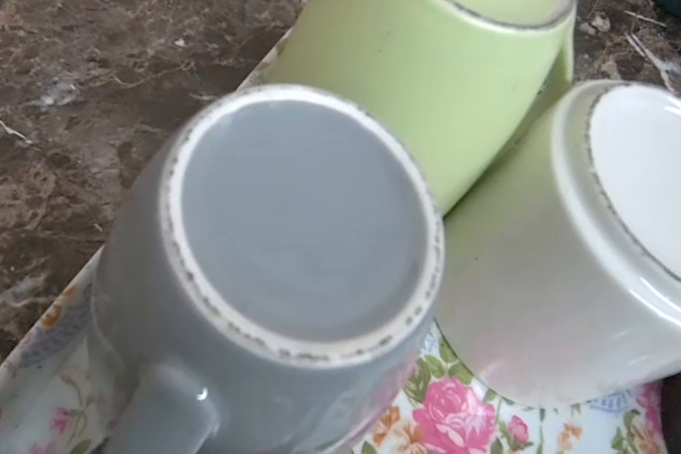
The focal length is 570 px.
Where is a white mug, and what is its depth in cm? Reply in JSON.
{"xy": [618, 236], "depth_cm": 14.7}
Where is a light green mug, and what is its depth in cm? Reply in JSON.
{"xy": [438, 18], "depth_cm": 13.8}
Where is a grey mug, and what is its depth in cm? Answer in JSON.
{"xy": [269, 264], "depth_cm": 9.5}
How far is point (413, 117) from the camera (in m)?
0.155
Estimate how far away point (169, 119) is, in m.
0.228
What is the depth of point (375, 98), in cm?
15.5
